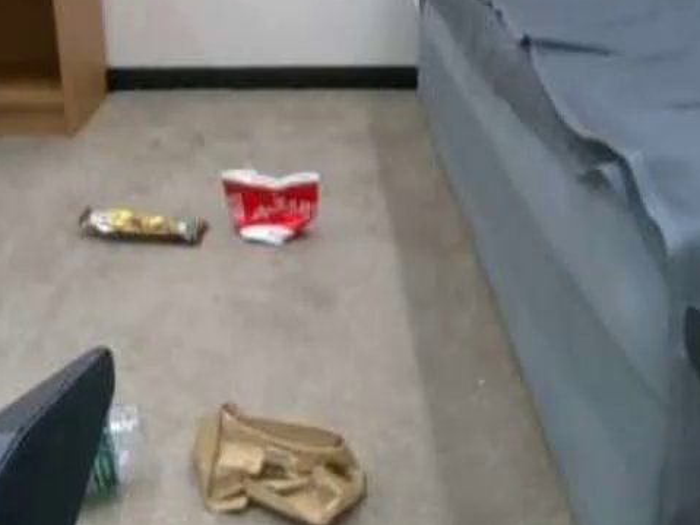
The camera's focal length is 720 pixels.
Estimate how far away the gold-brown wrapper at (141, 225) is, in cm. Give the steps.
Actual size ≈ 20.7 cm
Edge pixels: (79, 222), (206, 230)
Size in the image = √((206 − 79)² + (230 − 222)²) = 127 px
Distance from the camera = focal length × actual size / size in the image = 720 × 20.7 / 127 = 117.4 cm
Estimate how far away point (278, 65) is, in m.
1.902
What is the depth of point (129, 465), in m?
0.742
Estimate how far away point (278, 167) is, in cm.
144.8
